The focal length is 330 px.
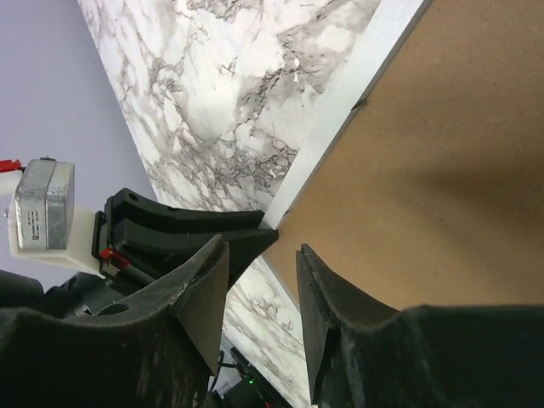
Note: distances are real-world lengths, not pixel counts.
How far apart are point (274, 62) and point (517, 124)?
0.143 meters

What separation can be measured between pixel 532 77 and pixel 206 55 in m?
0.236

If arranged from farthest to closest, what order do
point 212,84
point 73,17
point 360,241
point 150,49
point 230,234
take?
point 73,17, point 150,49, point 212,84, point 230,234, point 360,241

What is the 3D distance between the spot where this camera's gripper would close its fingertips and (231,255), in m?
0.121

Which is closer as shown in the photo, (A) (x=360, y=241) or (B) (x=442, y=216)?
(B) (x=442, y=216)

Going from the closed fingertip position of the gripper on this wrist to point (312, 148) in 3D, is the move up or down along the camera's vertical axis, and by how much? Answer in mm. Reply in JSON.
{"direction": "up", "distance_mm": 55}

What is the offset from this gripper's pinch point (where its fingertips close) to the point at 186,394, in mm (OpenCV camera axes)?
(-17, 29, -65)

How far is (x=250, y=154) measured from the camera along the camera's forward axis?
0.286 metres

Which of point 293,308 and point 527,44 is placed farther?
point 293,308

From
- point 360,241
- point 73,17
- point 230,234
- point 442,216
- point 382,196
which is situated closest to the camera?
point 442,216

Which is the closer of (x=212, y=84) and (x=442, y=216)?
(x=442, y=216)

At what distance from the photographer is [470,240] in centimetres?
14.3

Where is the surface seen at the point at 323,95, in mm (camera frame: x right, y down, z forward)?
(28, -63, 189)

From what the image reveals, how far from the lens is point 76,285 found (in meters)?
0.239

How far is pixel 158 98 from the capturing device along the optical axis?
0.418 meters

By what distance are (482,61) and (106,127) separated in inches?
26.49

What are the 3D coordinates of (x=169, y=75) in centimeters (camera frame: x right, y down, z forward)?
(-11.4, -14.2, 35.9)

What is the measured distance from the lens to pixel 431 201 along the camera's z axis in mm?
150

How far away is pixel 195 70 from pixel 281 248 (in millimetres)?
180

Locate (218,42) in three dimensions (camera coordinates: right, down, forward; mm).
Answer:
(-43, -126, 253)

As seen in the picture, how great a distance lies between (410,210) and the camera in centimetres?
16.1

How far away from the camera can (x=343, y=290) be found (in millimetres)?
90

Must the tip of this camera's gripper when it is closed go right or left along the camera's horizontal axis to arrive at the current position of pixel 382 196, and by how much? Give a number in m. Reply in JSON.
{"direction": "right", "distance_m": 0.061}

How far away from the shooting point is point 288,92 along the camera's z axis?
0.697 feet

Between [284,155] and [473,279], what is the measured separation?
0.145 m

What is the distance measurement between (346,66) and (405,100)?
0.133 ft

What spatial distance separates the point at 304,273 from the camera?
0.341 ft
